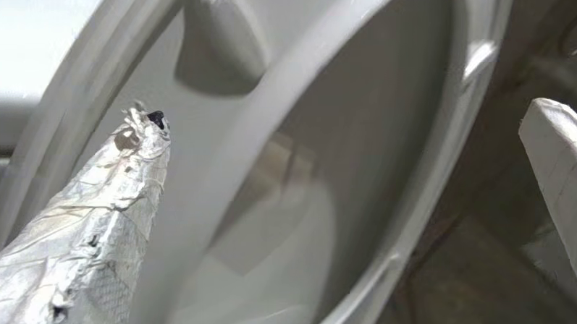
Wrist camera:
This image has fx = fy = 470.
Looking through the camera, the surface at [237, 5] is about 15.7 cm away.
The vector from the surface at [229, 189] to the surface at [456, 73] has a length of 19.3 cm.
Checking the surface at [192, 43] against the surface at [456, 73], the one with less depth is the surface at [192, 43].
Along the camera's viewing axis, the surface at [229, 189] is 19.5 cm out.
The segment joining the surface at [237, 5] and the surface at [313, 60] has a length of 4.3 cm.
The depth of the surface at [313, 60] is 18.9 cm.
